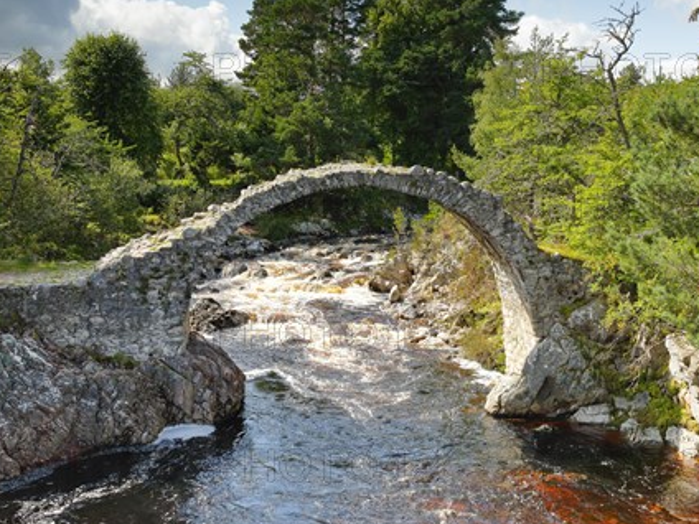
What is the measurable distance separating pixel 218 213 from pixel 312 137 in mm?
30865

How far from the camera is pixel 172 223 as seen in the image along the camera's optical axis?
126 ft

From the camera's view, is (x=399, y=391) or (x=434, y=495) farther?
(x=399, y=391)

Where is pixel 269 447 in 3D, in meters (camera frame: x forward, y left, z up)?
(15.16, 1.79, -4.18)

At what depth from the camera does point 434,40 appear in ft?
178

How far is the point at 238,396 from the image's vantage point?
669 inches

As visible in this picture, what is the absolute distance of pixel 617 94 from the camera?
1782 cm

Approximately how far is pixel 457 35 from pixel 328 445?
153 feet

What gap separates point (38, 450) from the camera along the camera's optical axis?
13405 mm

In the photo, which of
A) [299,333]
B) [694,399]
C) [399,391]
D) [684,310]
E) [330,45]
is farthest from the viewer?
[330,45]

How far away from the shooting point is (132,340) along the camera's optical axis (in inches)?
604

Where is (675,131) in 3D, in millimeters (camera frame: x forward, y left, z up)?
(12615, -6320, 2544)

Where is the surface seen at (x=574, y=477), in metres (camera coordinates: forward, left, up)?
(13.46, -4.58, -4.37)

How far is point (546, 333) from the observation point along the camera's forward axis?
1713 centimetres

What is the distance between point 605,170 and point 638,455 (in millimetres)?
6757

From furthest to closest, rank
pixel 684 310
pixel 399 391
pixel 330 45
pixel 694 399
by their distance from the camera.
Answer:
pixel 330 45 > pixel 399 391 > pixel 694 399 > pixel 684 310

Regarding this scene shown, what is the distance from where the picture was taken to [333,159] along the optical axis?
155 ft

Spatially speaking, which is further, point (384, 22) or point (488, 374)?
point (384, 22)

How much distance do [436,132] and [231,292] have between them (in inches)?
1194

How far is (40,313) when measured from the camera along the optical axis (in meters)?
14.7

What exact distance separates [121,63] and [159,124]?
6.04 meters

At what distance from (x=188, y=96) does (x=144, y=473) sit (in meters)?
42.1

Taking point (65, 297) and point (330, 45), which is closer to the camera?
point (65, 297)
